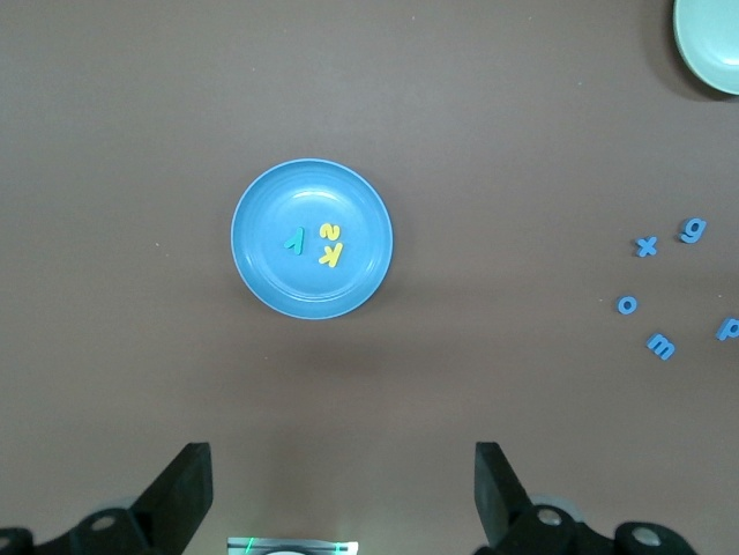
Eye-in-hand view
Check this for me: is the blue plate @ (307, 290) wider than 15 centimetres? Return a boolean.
true
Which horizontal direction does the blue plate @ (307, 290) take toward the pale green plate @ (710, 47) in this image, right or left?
right
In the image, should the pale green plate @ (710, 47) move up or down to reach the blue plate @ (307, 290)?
down
